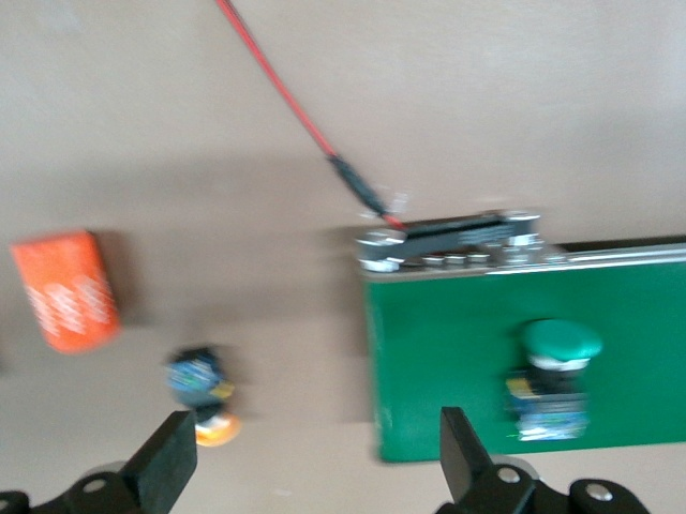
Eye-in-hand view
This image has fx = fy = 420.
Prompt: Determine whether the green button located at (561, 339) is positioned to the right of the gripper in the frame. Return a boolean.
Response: True

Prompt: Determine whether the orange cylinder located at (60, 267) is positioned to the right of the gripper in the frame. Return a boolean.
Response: False

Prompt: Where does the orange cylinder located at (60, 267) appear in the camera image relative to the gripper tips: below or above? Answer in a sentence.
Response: The orange cylinder located at (60, 267) appears above the gripper tips in the camera image.

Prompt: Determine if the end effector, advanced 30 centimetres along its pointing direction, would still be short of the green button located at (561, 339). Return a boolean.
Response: False

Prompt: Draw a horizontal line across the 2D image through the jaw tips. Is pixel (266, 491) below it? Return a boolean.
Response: True.

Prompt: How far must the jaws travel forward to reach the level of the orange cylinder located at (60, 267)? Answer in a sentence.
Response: Along where the gripper points, the separation between its tips and the orange cylinder located at (60, 267) is 12.6 centimetres.

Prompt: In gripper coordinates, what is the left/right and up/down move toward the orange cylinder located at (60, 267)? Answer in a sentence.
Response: Aligning the claw with the orange cylinder located at (60, 267) in the tool frame takes 18.8 centimetres to the left and 4.8 centimetres up.

